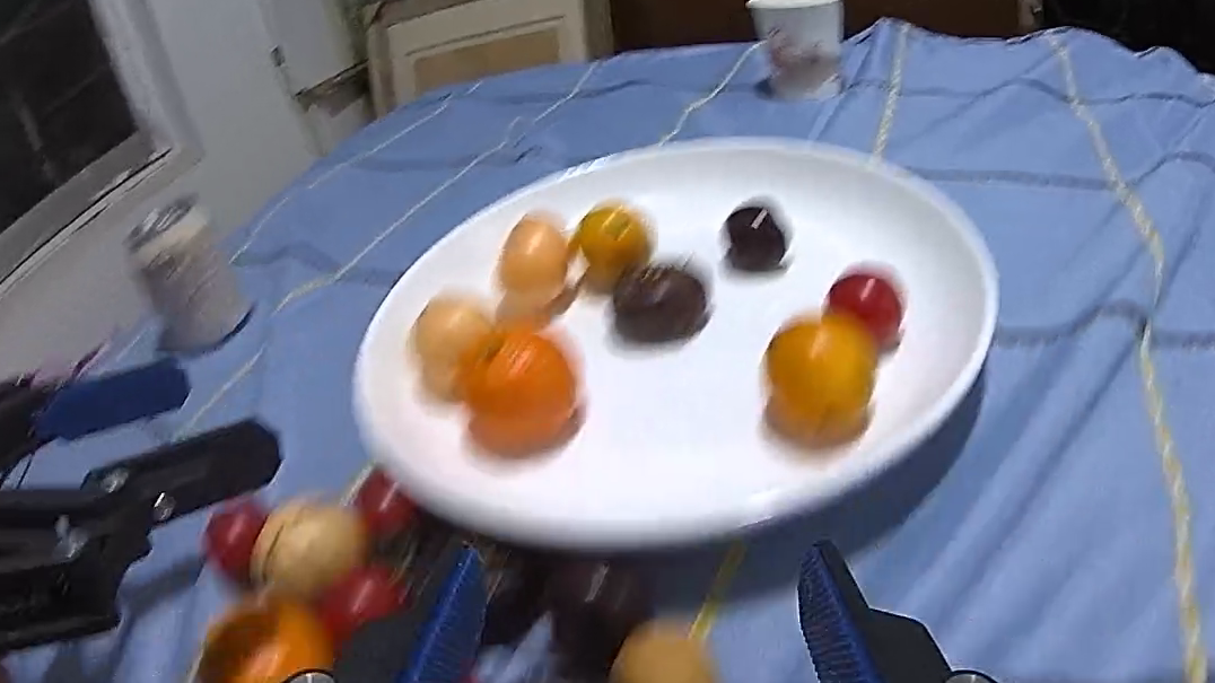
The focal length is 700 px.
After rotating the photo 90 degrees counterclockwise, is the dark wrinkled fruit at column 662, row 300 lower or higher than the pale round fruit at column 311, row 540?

higher

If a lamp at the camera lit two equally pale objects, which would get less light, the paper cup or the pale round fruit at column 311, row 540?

the paper cup

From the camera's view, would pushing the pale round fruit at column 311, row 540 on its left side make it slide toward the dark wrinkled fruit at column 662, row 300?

yes

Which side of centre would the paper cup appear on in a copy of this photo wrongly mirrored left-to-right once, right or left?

left

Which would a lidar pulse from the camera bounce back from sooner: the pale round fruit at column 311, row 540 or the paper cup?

the pale round fruit

